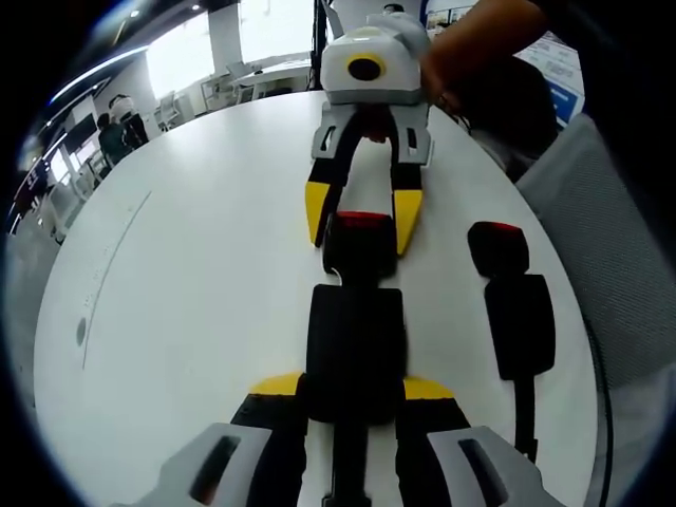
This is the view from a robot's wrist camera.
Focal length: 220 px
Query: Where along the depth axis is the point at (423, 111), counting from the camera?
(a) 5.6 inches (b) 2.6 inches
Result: a
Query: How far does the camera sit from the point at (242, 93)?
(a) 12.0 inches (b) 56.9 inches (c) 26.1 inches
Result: b
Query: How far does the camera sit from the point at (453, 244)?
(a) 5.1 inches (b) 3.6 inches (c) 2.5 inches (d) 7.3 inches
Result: d
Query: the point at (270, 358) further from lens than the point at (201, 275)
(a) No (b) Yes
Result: a
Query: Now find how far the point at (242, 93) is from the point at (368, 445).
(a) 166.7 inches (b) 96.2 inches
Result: b
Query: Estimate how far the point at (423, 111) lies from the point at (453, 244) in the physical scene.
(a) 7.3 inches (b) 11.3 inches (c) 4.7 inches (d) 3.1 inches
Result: c
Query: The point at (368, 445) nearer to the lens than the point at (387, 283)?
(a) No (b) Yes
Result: b
